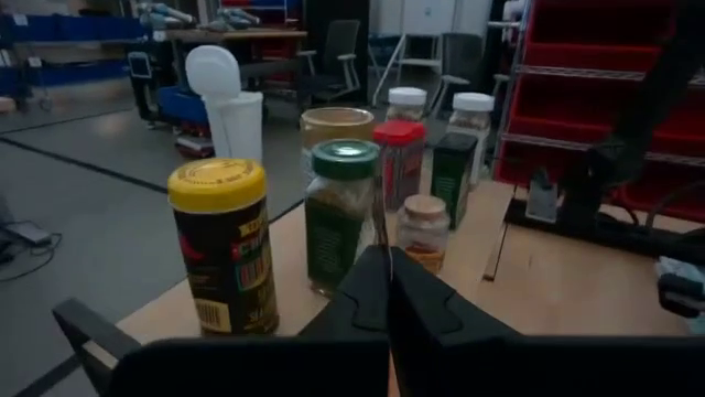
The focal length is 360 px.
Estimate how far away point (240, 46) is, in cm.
358.6
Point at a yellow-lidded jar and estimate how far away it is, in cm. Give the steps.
Position in the image: (216, 185)
Endpoints: (182, 251), (268, 243)
Apparent size = √((268 − 182)² + (251 − 243)²) = 86 px
True size ≈ 4.4 cm
Depth = focal length × true size ÷ apparent size = 360 × 4.4 ÷ 86 = 18.4 cm
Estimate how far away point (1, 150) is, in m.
3.06
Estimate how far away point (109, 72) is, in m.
4.71
